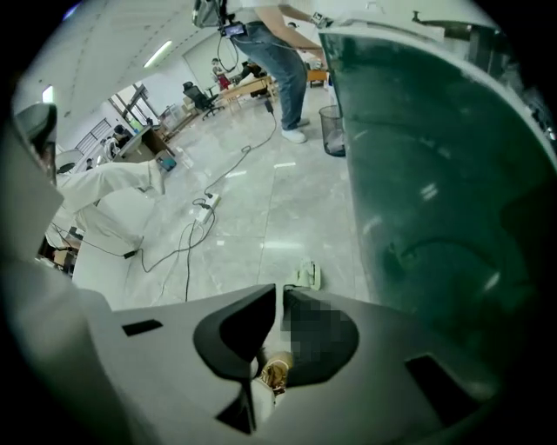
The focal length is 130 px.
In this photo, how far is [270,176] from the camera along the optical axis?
84.4cm

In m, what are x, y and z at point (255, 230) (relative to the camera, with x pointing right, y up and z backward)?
(-0.128, -0.055, -0.682)

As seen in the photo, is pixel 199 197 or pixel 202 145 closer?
pixel 199 197

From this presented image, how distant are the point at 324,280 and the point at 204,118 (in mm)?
4455

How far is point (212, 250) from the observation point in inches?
27.34

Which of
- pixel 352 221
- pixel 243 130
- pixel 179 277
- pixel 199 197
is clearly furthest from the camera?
pixel 243 130

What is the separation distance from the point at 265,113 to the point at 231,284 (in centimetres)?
207.2

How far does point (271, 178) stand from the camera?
2.737 ft

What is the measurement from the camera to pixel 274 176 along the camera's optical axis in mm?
834

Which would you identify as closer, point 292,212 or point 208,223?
point 292,212

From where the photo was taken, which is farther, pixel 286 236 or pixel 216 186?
pixel 216 186

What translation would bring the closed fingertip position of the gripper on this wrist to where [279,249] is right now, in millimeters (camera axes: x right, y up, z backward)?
(7, -81, -494)

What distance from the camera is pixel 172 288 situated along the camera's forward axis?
0.645m

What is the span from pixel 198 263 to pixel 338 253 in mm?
755

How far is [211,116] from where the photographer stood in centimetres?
270.6

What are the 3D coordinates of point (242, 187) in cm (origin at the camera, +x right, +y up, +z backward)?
(-25.8, 22.9, -87.0)

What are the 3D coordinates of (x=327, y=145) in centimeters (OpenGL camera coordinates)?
(32.5, 50.8, -78.6)

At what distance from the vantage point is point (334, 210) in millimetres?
616

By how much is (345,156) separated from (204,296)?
1185 mm

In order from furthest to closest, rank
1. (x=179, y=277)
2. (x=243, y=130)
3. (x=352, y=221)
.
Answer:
(x=243, y=130) > (x=179, y=277) > (x=352, y=221)

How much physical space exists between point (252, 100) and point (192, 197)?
2821mm

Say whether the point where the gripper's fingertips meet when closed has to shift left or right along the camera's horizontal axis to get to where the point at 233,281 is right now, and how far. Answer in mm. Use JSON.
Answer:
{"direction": "left", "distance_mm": 217}

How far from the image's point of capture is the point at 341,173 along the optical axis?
0.709 meters

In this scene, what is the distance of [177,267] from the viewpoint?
2.330ft

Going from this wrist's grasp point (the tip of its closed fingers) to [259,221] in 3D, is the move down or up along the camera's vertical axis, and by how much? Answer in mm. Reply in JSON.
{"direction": "up", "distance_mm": 49}

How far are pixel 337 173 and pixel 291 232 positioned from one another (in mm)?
453

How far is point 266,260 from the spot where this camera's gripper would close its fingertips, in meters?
0.505
